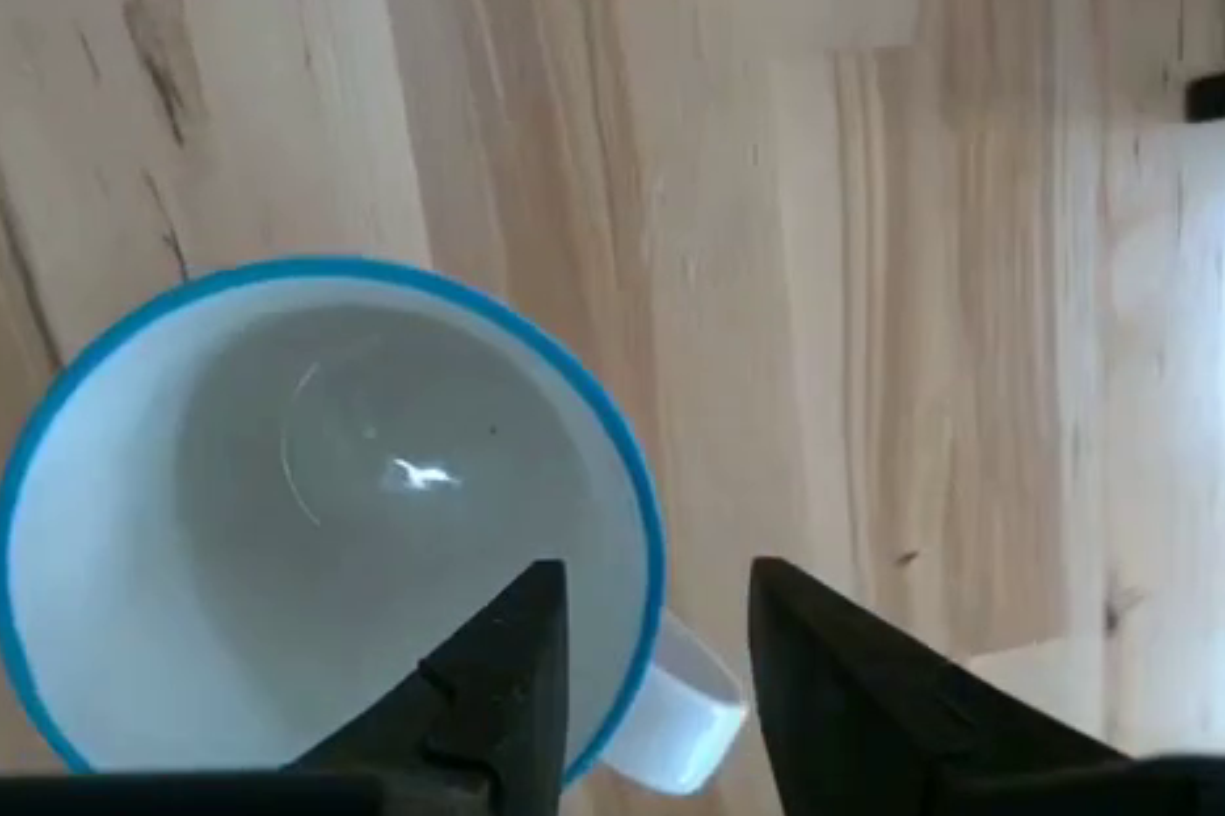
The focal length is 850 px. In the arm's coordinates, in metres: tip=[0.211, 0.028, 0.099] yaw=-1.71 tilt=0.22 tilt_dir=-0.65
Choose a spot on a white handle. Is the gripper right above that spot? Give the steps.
White handle: pixel (680, 728)
Where the gripper would land: (581, 452)
Error right in the image ~ 0.006 m
Error up in the image ~ -0.028 m
Image right, in the arm's axes = (cos(yaw), sin(yaw)) = (cos(-1.71), sin(-1.71)) = (-0.139, -0.990)
Image up, in the arm's axes = (-sin(yaw), cos(yaw)) = (0.990, -0.139)
Move = error right * image right + error up * image up = 0.006 * (-0.139, -0.990) + (-0.028) * (0.990, -0.139) = (-0.029, -0.002) m
Target = tip + move = (0.211, 0.028) + (-0.029, -0.002) = (0.182, 0.026) m
Length of the move = sqrt((-0.029)**2 + (-0.002)**2) = 0.029 m
Lined up (within 0.02 m)? 0.029 >= 0.02, so no
